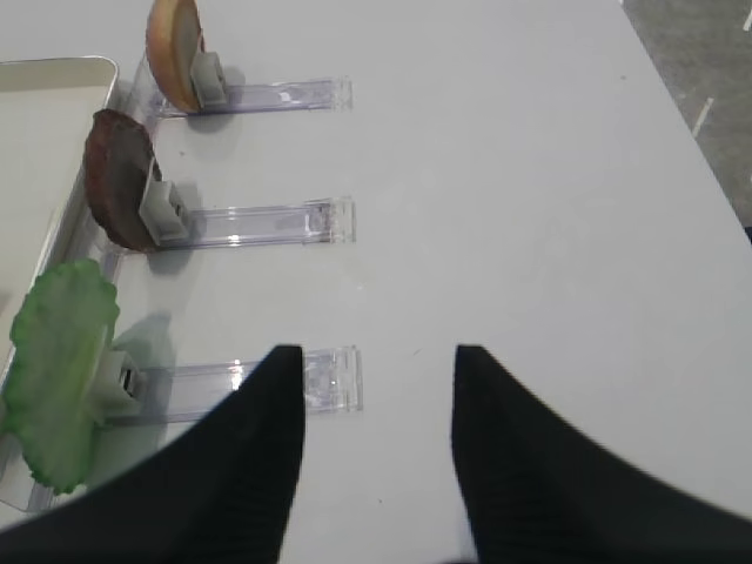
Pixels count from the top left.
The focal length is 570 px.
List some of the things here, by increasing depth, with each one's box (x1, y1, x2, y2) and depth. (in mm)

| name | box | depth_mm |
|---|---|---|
| green toy lettuce | [0, 260, 120, 494] | 280 |
| clear plastic holder | [106, 347, 363, 427] | 344 |
| toy burger bun | [83, 109, 156, 251] | 355 |
| clear plastic holder | [160, 197, 355, 251] | 420 |
| toy burger bun | [146, 0, 201, 113] | 422 |
| clear plastic holder | [125, 56, 352, 133] | 511 |
| white tray | [0, 56, 118, 385] | 512 |

